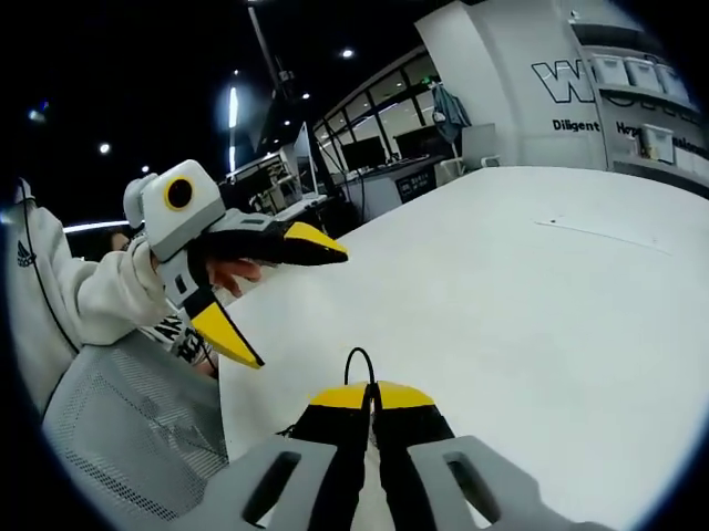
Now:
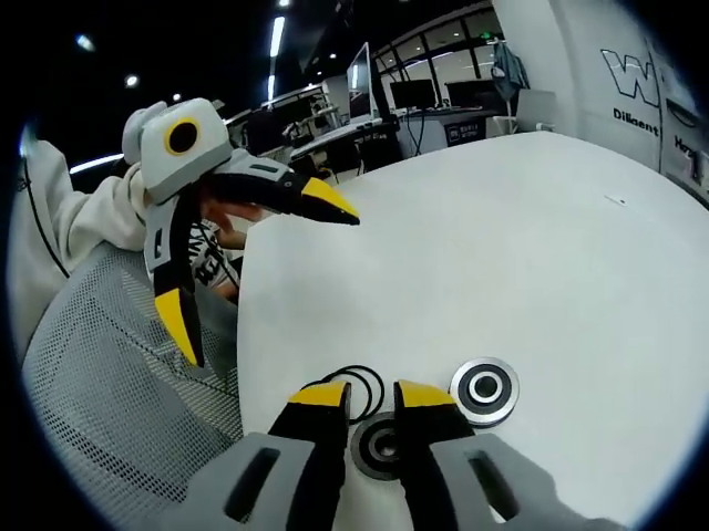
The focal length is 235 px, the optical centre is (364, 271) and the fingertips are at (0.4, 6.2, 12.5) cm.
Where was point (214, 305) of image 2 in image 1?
[198, 379]
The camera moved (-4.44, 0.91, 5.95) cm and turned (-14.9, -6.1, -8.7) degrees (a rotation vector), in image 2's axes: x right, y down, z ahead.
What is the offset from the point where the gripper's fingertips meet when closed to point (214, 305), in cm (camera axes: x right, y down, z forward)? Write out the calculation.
Same point in image 1: (198, 379)
Lens distortion: too large to triangulate
Depth ~ 24.3 cm
Right of the camera ~ -18.4 cm
Down from the camera ~ 4.2 cm
From the fingertips = (right, down, depth) - fingertips = (-18.4, 4.2, 24.3) - (0.4, 6.2, 12.5) = (-18.8, -2.0, 11.8) cm
Between the fingers? no
